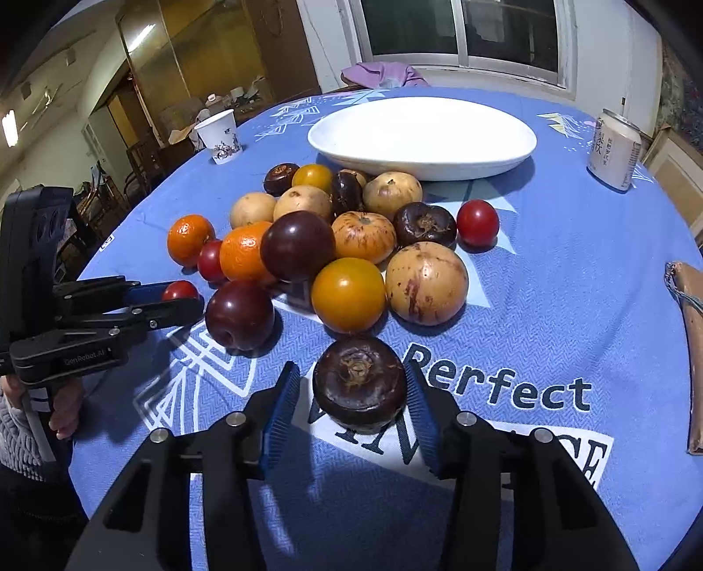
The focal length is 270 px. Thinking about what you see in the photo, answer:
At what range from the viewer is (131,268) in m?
0.25

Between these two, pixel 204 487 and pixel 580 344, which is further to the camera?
pixel 580 344

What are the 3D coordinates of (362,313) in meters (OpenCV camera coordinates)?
(0.004, 0.007, 0.126)

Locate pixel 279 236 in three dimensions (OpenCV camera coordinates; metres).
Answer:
(-0.037, -0.031, 0.129)

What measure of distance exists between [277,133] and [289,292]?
0.40 metres

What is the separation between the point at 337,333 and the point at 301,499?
89 mm

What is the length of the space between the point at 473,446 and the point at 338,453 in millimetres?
65

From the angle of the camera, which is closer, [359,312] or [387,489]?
[387,489]

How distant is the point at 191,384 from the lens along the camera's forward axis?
137 mm

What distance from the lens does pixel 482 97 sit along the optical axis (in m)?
0.39

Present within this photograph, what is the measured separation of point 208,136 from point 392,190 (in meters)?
0.36

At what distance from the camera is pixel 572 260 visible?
0.14 meters

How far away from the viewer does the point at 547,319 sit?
4.94 inches

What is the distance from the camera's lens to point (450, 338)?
0.13 m

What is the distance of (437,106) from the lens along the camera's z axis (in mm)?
308

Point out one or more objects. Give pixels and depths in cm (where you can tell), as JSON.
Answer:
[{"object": "brown pouch", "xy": [692, 343]}, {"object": "dark brown fruit", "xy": [359, 381], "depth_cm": 10.8}, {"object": "can", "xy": [614, 149]}]

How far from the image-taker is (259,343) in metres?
0.14

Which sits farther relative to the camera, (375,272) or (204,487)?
(375,272)
